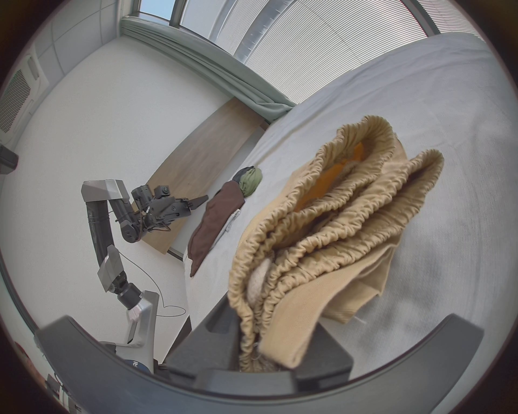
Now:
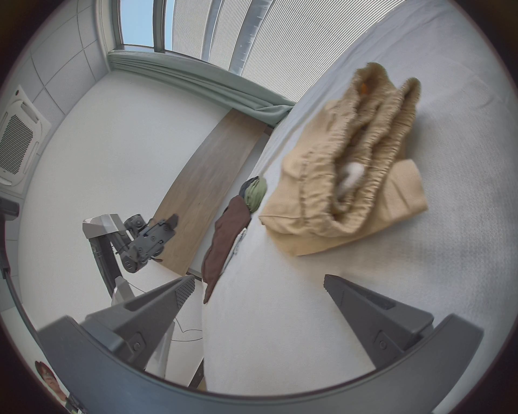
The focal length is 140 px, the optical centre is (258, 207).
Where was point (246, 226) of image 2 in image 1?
[239, 208]
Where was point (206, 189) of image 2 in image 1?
[197, 171]
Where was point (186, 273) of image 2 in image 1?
[168, 251]
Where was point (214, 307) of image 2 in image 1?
[203, 277]
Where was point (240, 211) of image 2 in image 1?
[234, 194]
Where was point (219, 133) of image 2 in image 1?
[217, 118]
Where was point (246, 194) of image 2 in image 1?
[241, 180]
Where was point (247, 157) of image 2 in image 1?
[240, 147]
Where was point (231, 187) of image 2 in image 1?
[221, 173]
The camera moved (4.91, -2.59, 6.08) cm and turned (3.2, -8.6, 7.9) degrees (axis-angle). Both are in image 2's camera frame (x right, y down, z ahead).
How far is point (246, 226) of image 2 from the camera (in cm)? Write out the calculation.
Same point in image 1: (239, 208)
Lens distortion: small
Corrected for the turn = (239, 208) rotated by (-3.2, 8.6, -7.9) degrees = (261, 217)
Parallax in x = 261 - 246 = 15 px
Pixels from centre = 261 - 258 = 3 px
Depth = (focal length · move right - pixels from centre · move ahead) / parallax = (140 · 4.91 - 3 · 6.08) / 15 = (687.4 - 18.24) / 15 = 669.16 / 15 = 44.6 cm
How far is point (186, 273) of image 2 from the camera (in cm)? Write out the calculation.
Same point in image 1: (168, 251)
Lens distortion: too large to triangulate
Depth by eye ≈ 85.2 cm
